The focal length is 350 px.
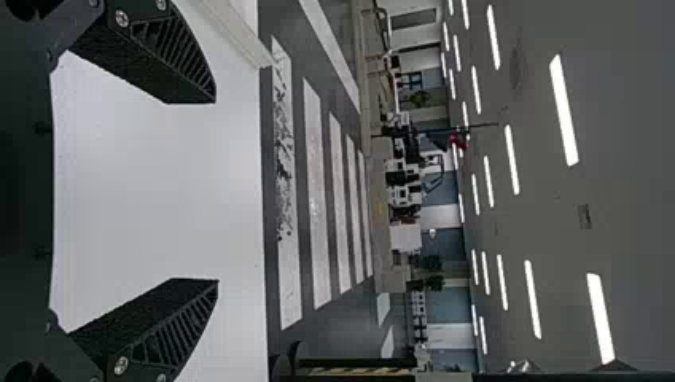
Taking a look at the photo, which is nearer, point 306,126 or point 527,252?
point 306,126

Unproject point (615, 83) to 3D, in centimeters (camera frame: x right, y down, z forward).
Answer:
(228.7, -89.1, 287.7)

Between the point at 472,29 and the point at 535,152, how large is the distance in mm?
5053

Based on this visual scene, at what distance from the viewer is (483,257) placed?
10090 millimetres

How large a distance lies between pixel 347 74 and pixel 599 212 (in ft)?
13.53

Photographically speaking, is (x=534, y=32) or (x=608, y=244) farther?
(x=534, y=32)

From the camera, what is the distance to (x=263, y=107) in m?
2.49

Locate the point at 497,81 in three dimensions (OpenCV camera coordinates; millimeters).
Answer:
(3033, -2114, 6756)

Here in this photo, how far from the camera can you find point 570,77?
12.057 ft

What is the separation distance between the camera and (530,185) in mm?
5366

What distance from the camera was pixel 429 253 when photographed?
14.91 meters

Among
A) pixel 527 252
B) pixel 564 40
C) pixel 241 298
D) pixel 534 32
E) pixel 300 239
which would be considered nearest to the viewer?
pixel 241 298

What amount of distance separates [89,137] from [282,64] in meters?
2.81

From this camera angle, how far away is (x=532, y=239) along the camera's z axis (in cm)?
556.0

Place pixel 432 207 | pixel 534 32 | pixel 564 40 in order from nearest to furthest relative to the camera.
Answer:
pixel 564 40
pixel 534 32
pixel 432 207

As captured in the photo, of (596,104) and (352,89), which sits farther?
(352,89)

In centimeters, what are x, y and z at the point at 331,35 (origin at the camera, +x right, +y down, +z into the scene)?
(-15.8, -220.5, 494.1)

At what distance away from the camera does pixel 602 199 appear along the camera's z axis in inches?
127.52

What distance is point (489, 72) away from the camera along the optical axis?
740.6cm

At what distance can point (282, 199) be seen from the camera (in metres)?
2.65

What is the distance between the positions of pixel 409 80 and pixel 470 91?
6.47 metres

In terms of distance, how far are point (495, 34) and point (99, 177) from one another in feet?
24.47

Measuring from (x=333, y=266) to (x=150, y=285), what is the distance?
355.4 cm
